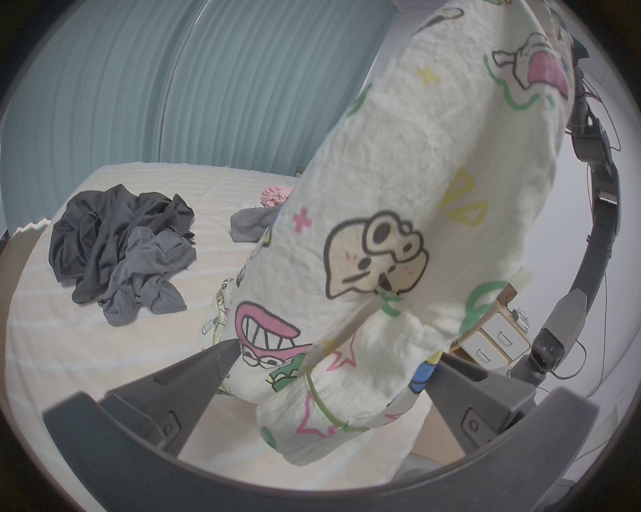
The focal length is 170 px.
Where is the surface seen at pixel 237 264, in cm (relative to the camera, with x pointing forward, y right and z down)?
(37.1, -18.6, 1.9)

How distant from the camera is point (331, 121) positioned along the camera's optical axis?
5.146 feet

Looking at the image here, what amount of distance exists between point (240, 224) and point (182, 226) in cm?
15.5

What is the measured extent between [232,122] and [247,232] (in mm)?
1245

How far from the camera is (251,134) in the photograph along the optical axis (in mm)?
1202

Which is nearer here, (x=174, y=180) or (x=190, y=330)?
(x=190, y=330)

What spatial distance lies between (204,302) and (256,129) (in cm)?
150.3

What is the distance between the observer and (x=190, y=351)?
0.190 metres

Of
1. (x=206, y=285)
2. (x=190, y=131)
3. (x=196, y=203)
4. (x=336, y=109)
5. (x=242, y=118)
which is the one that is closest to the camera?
(x=206, y=285)

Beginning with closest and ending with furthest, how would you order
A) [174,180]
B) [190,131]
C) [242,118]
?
1. [174,180]
2. [190,131]
3. [242,118]

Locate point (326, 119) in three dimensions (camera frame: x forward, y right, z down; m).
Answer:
(1.528, 0.080, -1.438)

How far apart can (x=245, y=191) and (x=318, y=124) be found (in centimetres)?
138.4

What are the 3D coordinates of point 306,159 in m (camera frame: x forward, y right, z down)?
(1.773, -0.142, -1.071)

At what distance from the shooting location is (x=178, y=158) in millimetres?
950

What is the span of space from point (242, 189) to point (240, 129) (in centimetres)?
83.1

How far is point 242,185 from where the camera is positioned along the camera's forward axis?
78.1 centimetres

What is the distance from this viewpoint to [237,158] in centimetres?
126.0

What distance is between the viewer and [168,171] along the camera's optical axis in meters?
0.640

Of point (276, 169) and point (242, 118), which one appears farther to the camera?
point (276, 169)

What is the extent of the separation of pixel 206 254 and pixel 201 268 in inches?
1.88

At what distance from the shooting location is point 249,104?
1017mm

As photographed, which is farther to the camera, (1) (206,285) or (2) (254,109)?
(2) (254,109)

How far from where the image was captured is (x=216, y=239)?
0.408 m
